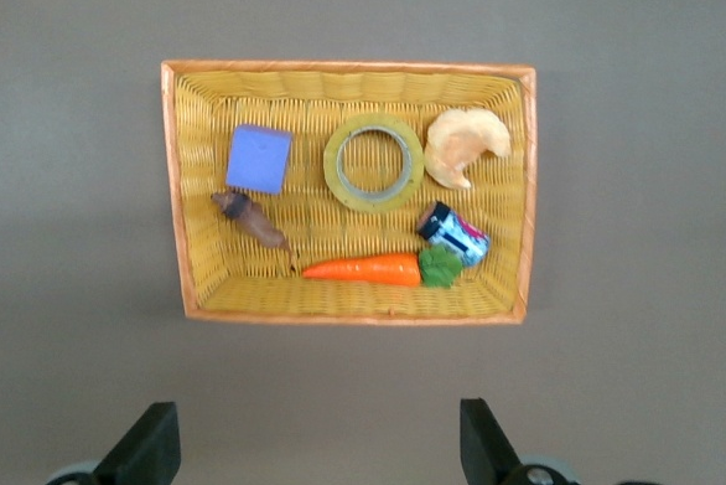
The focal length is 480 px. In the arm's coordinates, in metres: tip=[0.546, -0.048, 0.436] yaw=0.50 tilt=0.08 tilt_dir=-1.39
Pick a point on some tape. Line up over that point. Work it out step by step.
Tape: pixel (356, 199)
Where the gripper would land: (348, 214)
Offset right in the image ≈ 0.010 m
Offset up in the image ≈ 0.025 m
Image right, in the arm's axes = (cos(yaw), sin(yaw)) = (cos(0.50), sin(0.50)) = (0.878, 0.479)
Image up, in the arm's axes = (-sin(yaw), cos(yaw)) = (-0.479, 0.878)
Move = offset right * image right + offset up * image up = 0.010 * (0.878, 0.479) + 0.025 * (-0.479, 0.878) = (-0.003, 0.027) m
Goal = tip + move = (0.546, -0.048) + (-0.003, 0.027) = (0.543, -0.021) m
Length of the move = sqrt((-0.003)^2 + 0.027^2) = 0.027 m
Already lined up (within 0.02 m)? 0.027 >= 0.02, so no
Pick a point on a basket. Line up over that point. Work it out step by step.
Basket: pixel (240, 280)
Where the gripper would land: (348, 214)
Offset right in the image ≈ -0.133 m
Offset up in the image ≈ -0.078 m
Image right, in the arm's axes = (cos(yaw), sin(yaw)) = (cos(0.50), sin(0.50)) = (0.878, 0.479)
Image up, in the arm's axes = (-sin(yaw), cos(yaw)) = (-0.479, 0.878)
Move = offset right * image right + offset up * image up = -0.133 * (0.878, 0.479) + (-0.078) * (-0.479, 0.878) = (-0.079, -0.132) m
Goal = tip + move = (0.546, -0.048) + (-0.079, -0.132) = (0.467, -0.180) m
Length of the move = sqrt((-0.079)^2 + (-0.132)^2) = 0.154 m
Already lined up (within 0.02 m)? 0.154 >= 0.02, so no
